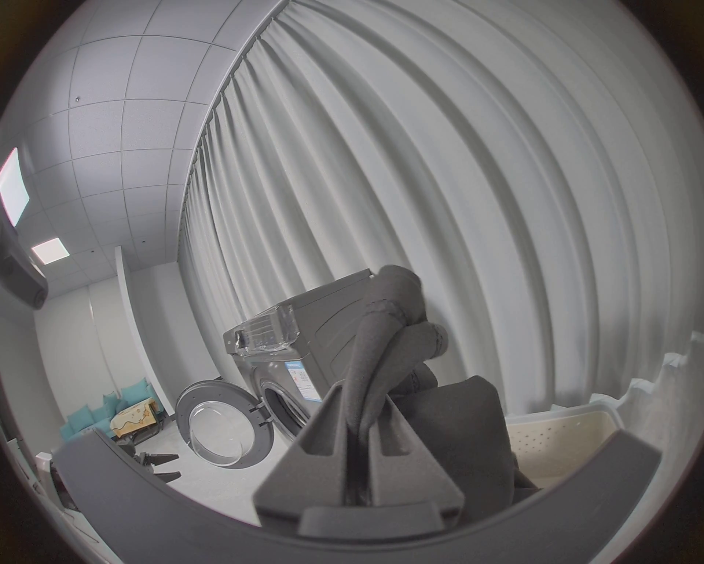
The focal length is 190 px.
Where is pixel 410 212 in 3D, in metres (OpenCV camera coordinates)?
(0.183, -0.218, 0.564)

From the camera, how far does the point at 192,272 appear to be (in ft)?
8.068

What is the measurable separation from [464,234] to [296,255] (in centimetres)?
79.0

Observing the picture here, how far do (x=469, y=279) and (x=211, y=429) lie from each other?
119.7 cm

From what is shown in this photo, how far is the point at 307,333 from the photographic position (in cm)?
41.5

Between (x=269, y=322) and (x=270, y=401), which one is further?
(x=270, y=401)

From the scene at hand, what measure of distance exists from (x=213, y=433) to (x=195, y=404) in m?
0.157

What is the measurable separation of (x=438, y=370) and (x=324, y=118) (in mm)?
1187

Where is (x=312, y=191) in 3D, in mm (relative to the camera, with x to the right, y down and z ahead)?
(-187, -423, 827)

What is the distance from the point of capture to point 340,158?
0.687 meters

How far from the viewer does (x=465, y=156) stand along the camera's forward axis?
42.6 cm

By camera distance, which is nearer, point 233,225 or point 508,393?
point 508,393

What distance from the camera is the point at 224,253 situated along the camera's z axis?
4.609ft

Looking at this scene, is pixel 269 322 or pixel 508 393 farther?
pixel 508 393

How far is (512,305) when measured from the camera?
48.2 centimetres

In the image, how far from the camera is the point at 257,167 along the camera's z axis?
968 mm

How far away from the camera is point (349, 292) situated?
0.581 meters
